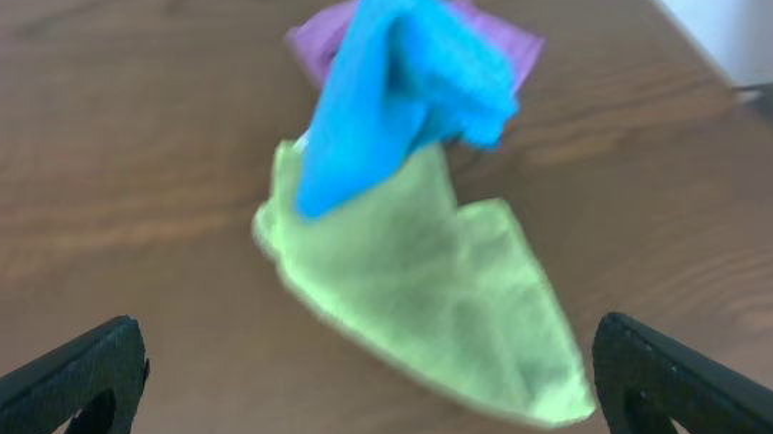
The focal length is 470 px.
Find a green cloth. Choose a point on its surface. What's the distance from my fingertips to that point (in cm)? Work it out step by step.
Where the fingertips would meet: at (360, 351), depth ≈ 9.5 cm
Green cloth: at (412, 269), depth ≈ 32.8 cm
Forward = object depth - fingertip depth = 32.8 - 9.5 = 23.3 cm
Right of the fingertips ≈ 3.6 cm
Down from the fingertips ≈ 2.8 cm
Straight-line distance = sqrt(forward^2 + right^2 + down^2) = sqrt(23.3^2 + 3.6^2 + 2.8^2) = 23.7 cm
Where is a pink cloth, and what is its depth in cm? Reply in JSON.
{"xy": [313, 39], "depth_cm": 43.4}
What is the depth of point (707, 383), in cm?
6.5
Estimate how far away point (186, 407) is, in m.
0.288
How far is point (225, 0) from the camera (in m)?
0.474
